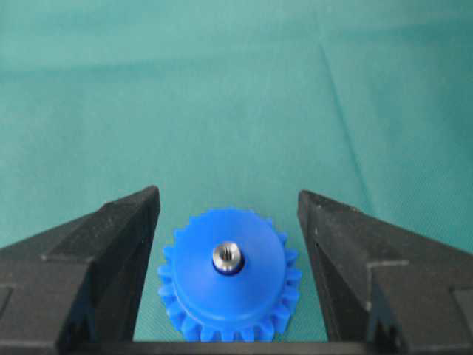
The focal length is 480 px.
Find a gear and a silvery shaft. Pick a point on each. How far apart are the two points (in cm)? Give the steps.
Gear: at (228, 300), depth ≈ 19.4 cm
Silvery shaft: at (227, 257), depth ≈ 20.0 cm
Offset in the image plane ≈ 1.7 cm
Depth offset = 20.0 - 19.4 = 0.6 cm
Total distance = sqrt(offset in the image plane^2 + depth offset^2) = sqrt(1.7^2 + 0.6^2) = 1.8 cm
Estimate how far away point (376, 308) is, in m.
0.10
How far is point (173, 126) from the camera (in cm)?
28.7
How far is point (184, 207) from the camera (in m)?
0.26
